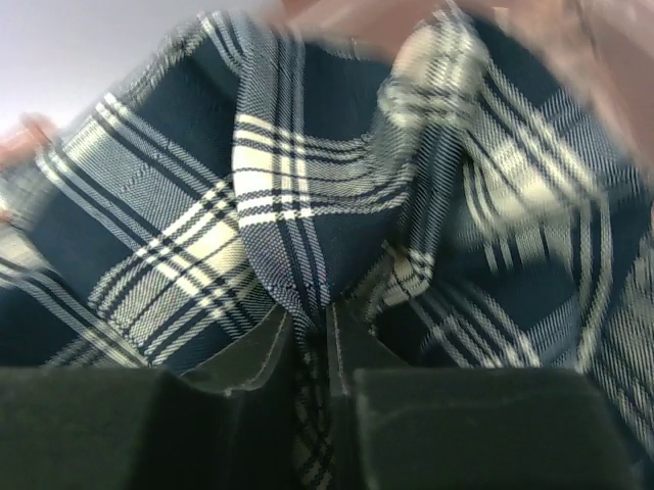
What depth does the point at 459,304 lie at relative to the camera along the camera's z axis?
0.450 feet

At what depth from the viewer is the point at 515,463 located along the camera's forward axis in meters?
0.030

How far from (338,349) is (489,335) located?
0.067 m

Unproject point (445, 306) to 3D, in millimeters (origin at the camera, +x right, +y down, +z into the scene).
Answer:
(40, 20, 138)

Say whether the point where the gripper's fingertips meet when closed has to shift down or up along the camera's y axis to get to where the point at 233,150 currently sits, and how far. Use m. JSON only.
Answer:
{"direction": "up", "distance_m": 0.049}

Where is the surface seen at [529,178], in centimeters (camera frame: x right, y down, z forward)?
(6.8, -2.3, 13.5)

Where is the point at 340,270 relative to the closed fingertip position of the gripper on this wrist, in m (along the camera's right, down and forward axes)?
(0.009, -0.013, -0.031)

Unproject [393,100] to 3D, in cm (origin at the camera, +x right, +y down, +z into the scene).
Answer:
(2.1, -4.9, 13.2)

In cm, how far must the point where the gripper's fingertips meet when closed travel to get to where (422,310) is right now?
4.0

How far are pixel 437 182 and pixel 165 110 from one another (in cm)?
9.1

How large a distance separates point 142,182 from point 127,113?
0.023 metres

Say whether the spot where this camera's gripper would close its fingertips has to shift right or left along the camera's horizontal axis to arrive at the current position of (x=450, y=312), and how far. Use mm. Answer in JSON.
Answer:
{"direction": "right", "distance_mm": 47}

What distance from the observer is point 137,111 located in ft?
0.411

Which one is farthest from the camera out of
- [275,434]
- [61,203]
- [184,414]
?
[61,203]

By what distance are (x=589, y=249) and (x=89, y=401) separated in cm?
15.1

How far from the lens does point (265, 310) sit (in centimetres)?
12.2

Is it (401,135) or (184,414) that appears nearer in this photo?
(184,414)

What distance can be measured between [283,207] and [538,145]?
0.289 ft

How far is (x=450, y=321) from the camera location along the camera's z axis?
13.6 cm

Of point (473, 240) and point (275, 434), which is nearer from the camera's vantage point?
point (275, 434)

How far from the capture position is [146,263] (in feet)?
0.395

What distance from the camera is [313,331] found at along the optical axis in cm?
11.7

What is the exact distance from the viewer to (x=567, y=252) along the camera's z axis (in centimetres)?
13.7

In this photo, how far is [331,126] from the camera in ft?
0.426

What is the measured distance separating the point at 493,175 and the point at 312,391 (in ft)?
0.305

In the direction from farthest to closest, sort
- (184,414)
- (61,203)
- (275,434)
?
(61,203) → (275,434) → (184,414)

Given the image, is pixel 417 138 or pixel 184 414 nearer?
pixel 184 414
